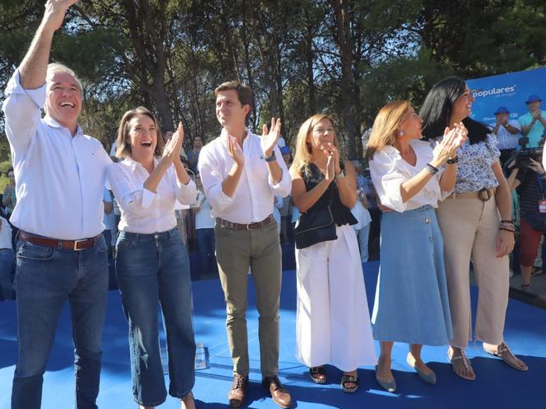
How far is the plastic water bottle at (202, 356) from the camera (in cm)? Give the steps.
Endpoints: (201, 342), (201, 370)
Real size ≈ 20.0 cm
Size in the image = 370 - 342 = 28 px
Focal length ≈ 430 px
Depth = focal length × real size / size in the image = 430 × 20.0 / 28 = 307.1 cm
